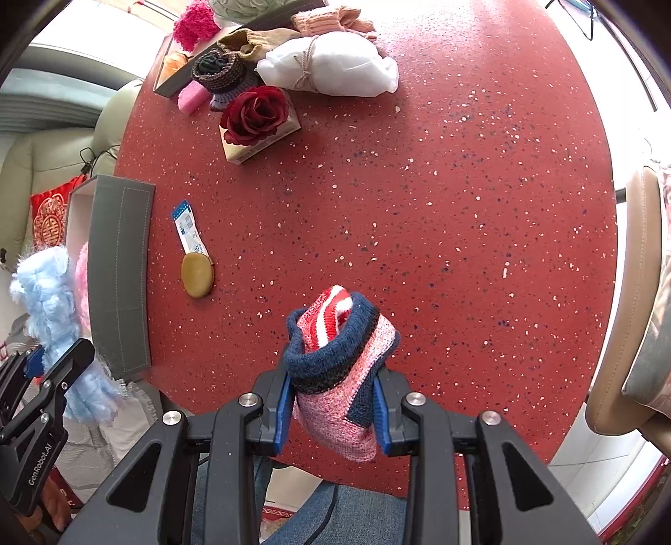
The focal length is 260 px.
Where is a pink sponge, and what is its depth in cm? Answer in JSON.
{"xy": [194, 93], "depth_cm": 22.9}
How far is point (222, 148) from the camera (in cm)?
23.9
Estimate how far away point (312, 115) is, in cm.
20.0
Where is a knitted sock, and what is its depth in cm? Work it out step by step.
Position in the image: (341, 339)
Endpoints: (284, 360), (373, 379)
Span in the image = √((373 − 284)² + (379 − 360)²) = 91 px
Actual span ≈ 3.2 cm
Distance from the camera = focal length × actual span / span in the image = 260 × 3.2 / 91 = 9.1 cm
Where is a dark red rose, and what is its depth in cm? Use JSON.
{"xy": [255, 114], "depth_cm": 15.8}
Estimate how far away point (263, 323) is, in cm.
23.5
